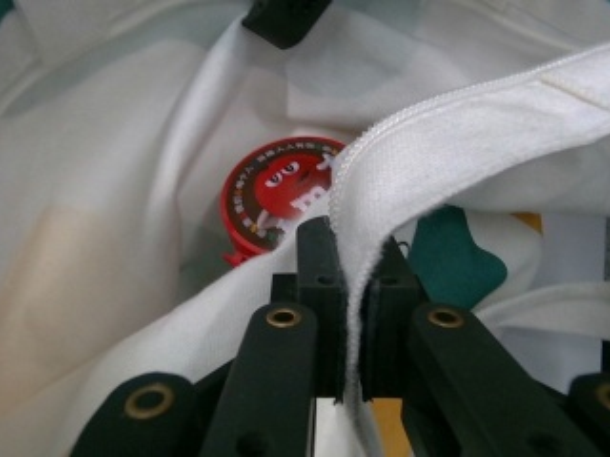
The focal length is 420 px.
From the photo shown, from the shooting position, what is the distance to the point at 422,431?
6.9 centimetres

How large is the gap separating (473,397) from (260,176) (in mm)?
134

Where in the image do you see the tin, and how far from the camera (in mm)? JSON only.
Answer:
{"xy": [279, 195], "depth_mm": 166}

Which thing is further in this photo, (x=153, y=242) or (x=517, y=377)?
(x=153, y=242)

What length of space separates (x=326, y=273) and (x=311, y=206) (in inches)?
3.03

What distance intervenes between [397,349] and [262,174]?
11.1 centimetres

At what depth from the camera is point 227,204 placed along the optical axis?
0.554ft

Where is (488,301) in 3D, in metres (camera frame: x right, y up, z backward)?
(0.080, -0.032, -0.181)

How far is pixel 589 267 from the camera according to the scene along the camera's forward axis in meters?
0.214

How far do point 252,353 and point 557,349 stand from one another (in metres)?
0.184

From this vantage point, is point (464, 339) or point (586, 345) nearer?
point (464, 339)

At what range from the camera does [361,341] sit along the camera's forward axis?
83mm

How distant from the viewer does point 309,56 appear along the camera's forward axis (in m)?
0.211

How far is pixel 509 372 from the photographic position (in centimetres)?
5.8

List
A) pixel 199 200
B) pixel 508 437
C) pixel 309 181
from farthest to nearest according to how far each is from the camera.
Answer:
pixel 199 200
pixel 309 181
pixel 508 437

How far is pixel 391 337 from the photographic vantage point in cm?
7.9

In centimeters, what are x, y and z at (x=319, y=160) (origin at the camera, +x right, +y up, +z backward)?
(0.6, 2.8, -17.4)

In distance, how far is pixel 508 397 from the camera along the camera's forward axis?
53 mm
